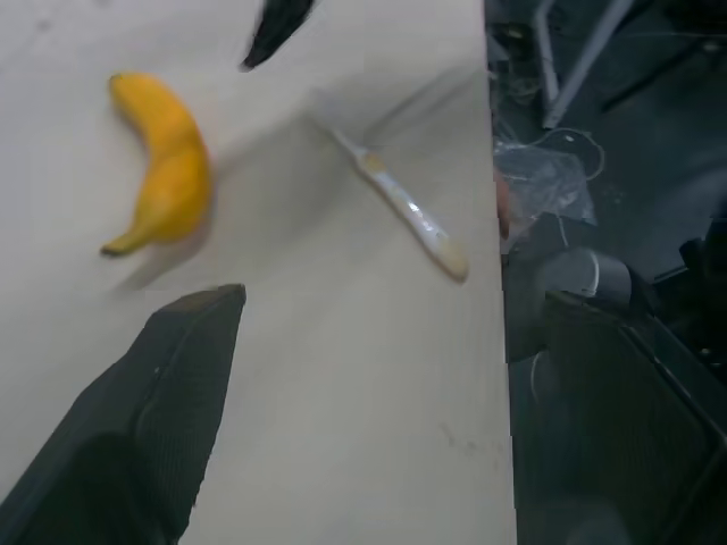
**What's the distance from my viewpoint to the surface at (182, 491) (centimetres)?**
6.7 cm

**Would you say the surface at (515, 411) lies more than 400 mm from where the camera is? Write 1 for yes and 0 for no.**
0

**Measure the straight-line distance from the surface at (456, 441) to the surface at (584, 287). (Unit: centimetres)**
22.9 cm

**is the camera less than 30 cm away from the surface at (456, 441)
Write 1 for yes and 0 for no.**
1

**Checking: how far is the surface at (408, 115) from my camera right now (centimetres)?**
35.3 cm

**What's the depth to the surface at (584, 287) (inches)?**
15.2 in

